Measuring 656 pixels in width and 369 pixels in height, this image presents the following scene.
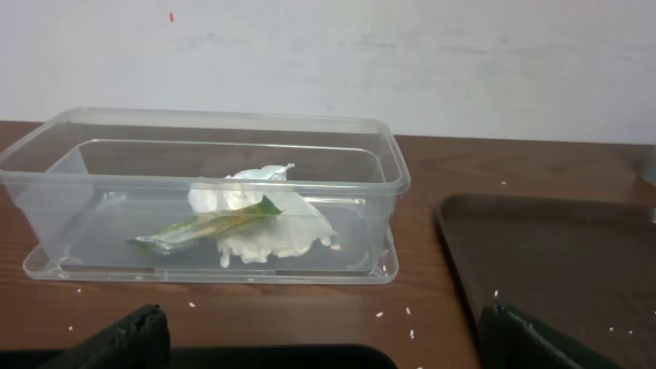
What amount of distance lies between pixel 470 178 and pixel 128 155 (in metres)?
0.422

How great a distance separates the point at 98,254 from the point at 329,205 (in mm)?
205

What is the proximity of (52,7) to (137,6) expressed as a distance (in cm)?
11.8

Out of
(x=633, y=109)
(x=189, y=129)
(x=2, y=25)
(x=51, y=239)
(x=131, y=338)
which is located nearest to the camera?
(x=131, y=338)

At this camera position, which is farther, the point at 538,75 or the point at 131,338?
the point at 538,75

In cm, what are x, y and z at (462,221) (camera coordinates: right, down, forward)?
(14.9, 4.1, 41.7)

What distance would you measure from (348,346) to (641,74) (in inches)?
25.58

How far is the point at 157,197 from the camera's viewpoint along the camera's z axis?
0.913 ft

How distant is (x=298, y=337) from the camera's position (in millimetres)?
278

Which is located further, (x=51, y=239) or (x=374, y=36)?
(x=374, y=36)

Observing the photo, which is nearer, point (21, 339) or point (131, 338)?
point (131, 338)

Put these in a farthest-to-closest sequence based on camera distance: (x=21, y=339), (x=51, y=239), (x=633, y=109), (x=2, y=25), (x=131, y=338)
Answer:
1. (x=633, y=109)
2. (x=2, y=25)
3. (x=51, y=239)
4. (x=21, y=339)
5. (x=131, y=338)

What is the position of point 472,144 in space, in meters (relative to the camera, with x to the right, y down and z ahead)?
(0.234, -0.065, 0.609)

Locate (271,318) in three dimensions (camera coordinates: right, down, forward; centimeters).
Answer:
(-4.5, 10.6, 29.2)

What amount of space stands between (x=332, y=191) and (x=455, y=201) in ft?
0.715

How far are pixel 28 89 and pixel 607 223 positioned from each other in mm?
816

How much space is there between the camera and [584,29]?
55.7 centimetres

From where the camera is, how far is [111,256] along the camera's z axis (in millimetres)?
316

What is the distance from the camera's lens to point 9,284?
1.000 ft

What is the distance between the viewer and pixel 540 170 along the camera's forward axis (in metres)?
0.544

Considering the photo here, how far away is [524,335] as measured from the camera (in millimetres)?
74

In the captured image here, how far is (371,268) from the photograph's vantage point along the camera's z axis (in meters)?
0.337

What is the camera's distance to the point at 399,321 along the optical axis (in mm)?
297
